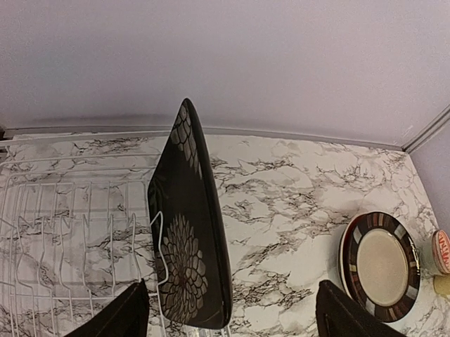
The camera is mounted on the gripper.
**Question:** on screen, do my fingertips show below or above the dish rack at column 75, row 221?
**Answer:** below

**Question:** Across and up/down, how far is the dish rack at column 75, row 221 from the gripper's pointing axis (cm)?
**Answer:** 23.7 centimeters to the left, then 10.8 centimeters down

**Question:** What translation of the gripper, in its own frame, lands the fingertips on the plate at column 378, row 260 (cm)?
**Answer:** 28.7 centimeters to the right, then 22.3 centimeters down, then 21.1 centimeters forward

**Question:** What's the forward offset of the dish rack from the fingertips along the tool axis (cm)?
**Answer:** roughly 18.4 centimeters

